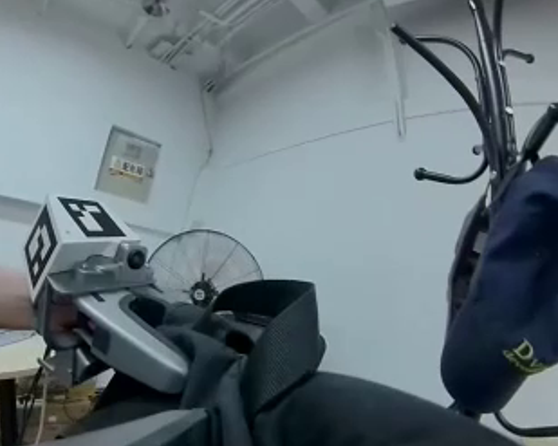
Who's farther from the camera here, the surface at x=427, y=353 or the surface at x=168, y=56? surface at x=168, y=56
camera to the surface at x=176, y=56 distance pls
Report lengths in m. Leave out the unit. 2.32
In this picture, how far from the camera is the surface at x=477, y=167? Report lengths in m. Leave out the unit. 1.19
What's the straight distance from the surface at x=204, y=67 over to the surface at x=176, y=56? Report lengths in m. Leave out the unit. 0.30
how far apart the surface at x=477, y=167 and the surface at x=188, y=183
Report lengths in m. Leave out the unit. 2.18
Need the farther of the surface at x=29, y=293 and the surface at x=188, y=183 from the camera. surface at x=188, y=183
